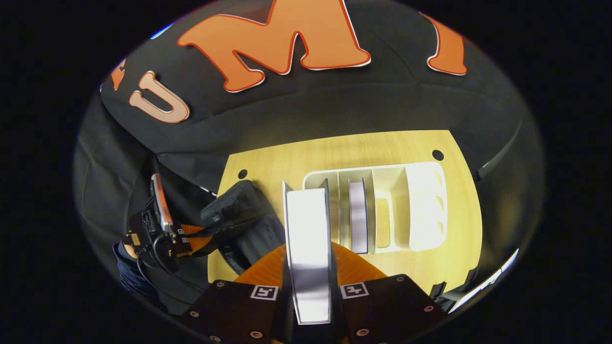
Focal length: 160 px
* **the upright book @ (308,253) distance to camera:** 3.8 inches.
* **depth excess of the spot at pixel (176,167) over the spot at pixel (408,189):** 17.8 inches.
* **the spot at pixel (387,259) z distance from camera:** 14.5 inches.
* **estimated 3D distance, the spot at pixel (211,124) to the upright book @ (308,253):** 22.7 inches.
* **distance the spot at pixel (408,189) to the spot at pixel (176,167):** 45.9 inches.
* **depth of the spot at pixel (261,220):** 18.9 inches.
